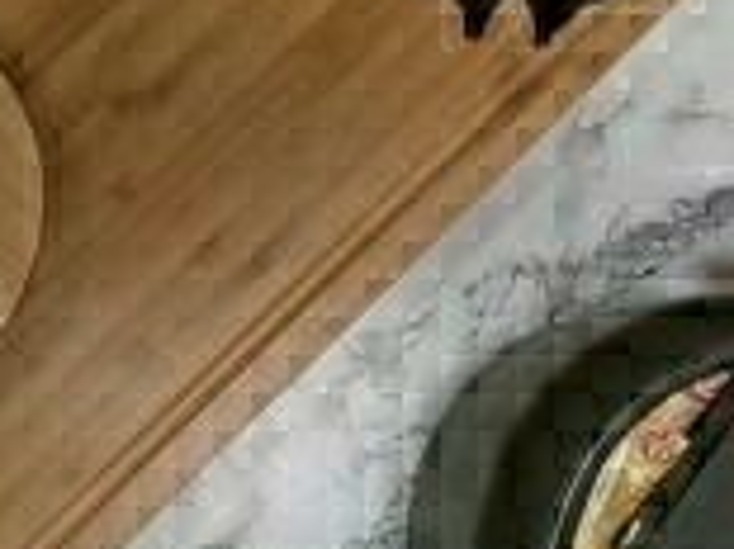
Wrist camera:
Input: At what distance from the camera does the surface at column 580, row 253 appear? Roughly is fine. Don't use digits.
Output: fifty-three centimetres
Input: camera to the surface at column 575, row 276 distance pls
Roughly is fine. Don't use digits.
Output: fifty-three centimetres
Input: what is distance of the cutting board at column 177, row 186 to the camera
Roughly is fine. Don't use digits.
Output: fifty centimetres
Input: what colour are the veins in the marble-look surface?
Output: The veins are dark grey.
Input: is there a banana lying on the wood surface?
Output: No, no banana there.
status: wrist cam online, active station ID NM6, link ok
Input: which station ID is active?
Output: The active station ID is NM6.
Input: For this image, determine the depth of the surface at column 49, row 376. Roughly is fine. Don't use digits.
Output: forty-eight centimetres
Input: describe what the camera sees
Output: A brown wooden board with a groove along its edge sits on a white marble-look surface, with a rounded dark object holding something yellowish and pink at lower right and part of a round light wood piece at left.
